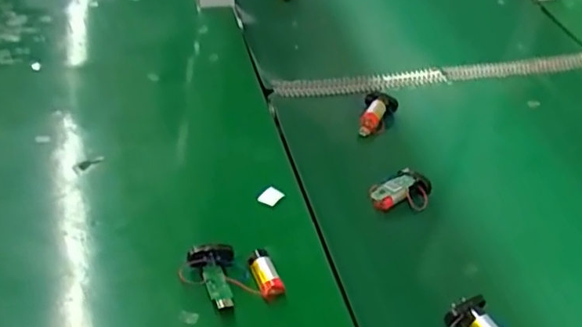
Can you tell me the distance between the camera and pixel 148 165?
0.513 m

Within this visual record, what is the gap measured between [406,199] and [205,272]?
0.185 metres

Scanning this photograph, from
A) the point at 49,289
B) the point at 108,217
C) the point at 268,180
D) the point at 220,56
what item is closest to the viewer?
the point at 49,289

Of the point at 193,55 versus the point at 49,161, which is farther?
the point at 193,55

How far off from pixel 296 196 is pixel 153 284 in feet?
0.473

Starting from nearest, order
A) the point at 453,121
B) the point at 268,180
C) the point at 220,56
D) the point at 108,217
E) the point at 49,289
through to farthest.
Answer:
the point at 49,289
the point at 108,217
the point at 268,180
the point at 453,121
the point at 220,56

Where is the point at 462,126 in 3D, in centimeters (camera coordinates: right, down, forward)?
(16.9, -3.6, 59.6)

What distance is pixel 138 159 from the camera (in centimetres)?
51.9

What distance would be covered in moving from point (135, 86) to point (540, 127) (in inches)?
15.91

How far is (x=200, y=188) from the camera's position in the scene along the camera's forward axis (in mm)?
502

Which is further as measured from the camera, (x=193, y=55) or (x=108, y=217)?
(x=193, y=55)

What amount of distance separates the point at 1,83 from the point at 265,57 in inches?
10.78

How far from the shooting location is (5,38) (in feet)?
2.053

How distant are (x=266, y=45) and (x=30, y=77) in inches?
9.94

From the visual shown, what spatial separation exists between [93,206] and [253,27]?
0.313 meters

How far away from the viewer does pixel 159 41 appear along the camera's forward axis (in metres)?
0.661

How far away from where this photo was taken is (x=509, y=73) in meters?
0.683

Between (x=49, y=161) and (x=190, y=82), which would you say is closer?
(x=49, y=161)

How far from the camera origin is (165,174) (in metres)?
0.509

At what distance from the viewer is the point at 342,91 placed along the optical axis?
2.062 ft

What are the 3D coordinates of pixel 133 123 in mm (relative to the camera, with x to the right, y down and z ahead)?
(-142, -35, 549)

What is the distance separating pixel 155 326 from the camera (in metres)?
0.408

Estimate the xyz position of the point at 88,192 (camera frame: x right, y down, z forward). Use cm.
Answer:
(-16.2, 2.4, 48.5)
